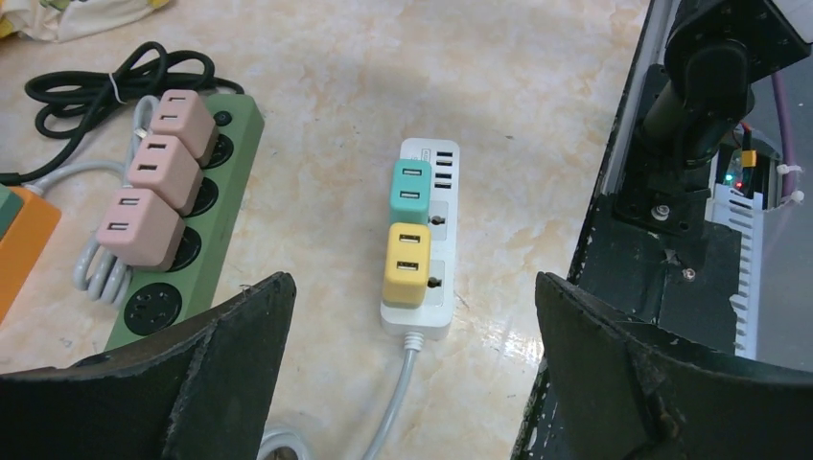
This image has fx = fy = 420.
With the yellow plug located at [410, 235] and the white power strip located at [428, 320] compared, the object at the smaller distance from the fingertips is the yellow plug.
Between the adjacent teal plug located at [410, 189] and the socket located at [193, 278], the one closer to the gripper's fingertips is the adjacent teal plug.
